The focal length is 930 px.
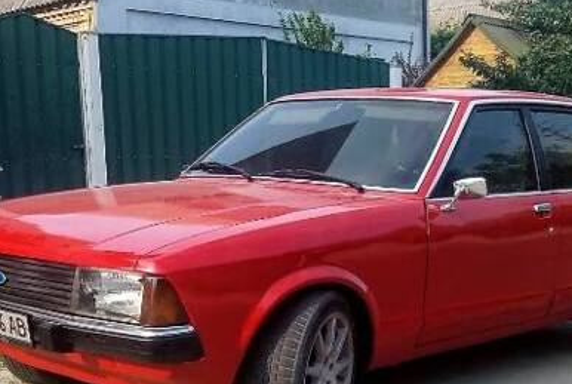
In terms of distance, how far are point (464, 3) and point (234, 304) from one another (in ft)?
120

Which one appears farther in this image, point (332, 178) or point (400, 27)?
point (400, 27)

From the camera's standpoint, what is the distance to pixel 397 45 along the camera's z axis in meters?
18.7

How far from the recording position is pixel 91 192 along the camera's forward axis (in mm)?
4777

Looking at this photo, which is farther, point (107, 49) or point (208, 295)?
point (107, 49)

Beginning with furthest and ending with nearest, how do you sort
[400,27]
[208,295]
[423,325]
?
[400,27] > [423,325] > [208,295]

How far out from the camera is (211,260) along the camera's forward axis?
3.49 metres

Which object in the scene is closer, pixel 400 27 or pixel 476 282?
pixel 476 282

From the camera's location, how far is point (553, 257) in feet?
16.3

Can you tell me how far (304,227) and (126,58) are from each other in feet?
16.7

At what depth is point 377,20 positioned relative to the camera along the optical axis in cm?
1798

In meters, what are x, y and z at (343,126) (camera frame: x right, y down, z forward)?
(0.31, -0.35, 4.94)

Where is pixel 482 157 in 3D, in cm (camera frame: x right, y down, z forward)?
(103, -18, 482)

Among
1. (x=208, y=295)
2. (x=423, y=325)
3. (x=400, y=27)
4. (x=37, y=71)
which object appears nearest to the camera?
(x=208, y=295)

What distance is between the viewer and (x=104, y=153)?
8298 mm

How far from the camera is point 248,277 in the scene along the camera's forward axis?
11.8 feet

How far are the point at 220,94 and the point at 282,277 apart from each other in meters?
5.71

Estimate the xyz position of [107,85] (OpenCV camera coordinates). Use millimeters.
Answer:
(-1598, -957, 8324)

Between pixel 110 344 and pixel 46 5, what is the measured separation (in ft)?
35.6

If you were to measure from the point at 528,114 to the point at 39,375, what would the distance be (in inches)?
117

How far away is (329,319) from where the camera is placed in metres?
3.92

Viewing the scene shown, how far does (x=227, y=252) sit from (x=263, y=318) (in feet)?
0.99

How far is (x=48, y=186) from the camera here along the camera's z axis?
315 inches
